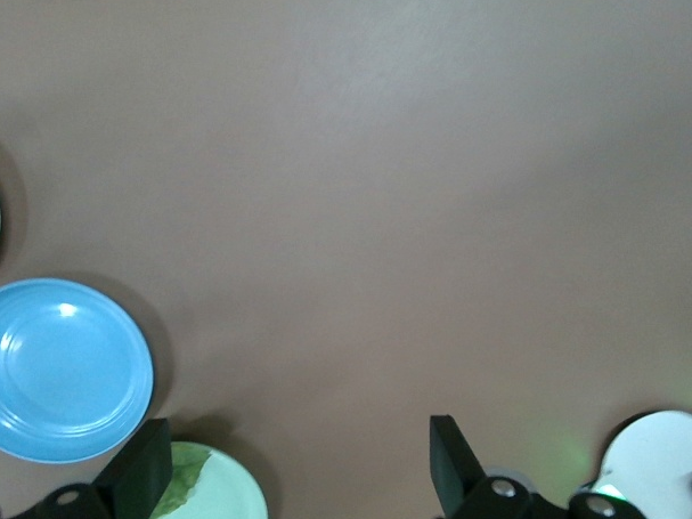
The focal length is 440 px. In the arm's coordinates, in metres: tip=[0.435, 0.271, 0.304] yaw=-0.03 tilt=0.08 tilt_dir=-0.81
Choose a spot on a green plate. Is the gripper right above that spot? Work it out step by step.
Green plate: pixel (211, 495)
Where the gripper would land: (300, 267)
Offset right in the image ≈ -0.104 m
Offset up in the image ≈ -0.254 m
Image right, in the arm's axes = (cos(yaw), sin(yaw)) = (cos(-0.03), sin(-0.03)) = (1.000, -0.030)
Image up, in the arm's axes = (-sin(yaw), cos(yaw)) = (0.030, 1.000)
Move = offset right × image right + offset up × image up = -0.104 × (1.000, -0.030) + (-0.254) × (0.030, 1.000) = (-0.112, -0.251) m
Target = tip + move = (0.435, 0.271) + (-0.112, -0.251) = (0.323, 0.020) m
Distance to move = √((-0.112)² + (-0.251)²) = 0.275 m
Lined up (within 0.02 m)? 0.275 ≥ 0.02, so no
